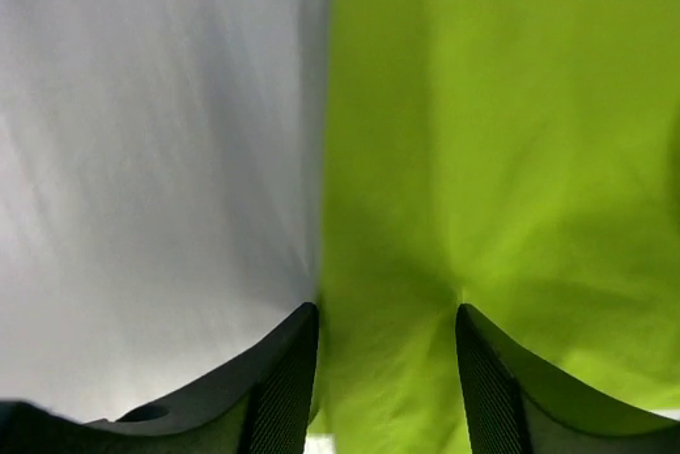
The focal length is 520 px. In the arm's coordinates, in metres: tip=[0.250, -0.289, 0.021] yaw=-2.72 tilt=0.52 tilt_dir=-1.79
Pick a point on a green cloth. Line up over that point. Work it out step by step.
Green cloth: at (570, 134)
Spot straight below the gripper: (383, 318)
Offset right in the image ≈ 0.050 m
Offset up in the image ≈ 0.052 m
Image right, in the arm's axes = (cos(yaw), sin(yaw)) = (cos(-2.72), sin(-2.72)) = (-0.912, -0.409)
Image up, in the arm's axes = (-sin(yaw), cos(yaw)) = (0.409, -0.912)
Move = offset right × image right + offset up × image up = 0.050 × (-0.912, -0.409) + 0.052 × (0.409, -0.912) = (-0.024, -0.068) m
Target = tip + move = (0.250, -0.289) + (-0.024, -0.068) = (0.226, -0.357) m
Distance to move = √((-0.024)² + (-0.068)²) = 0.072 m
Lined up before the move (within 0.02 m)? 0.072 ≥ 0.02, so no
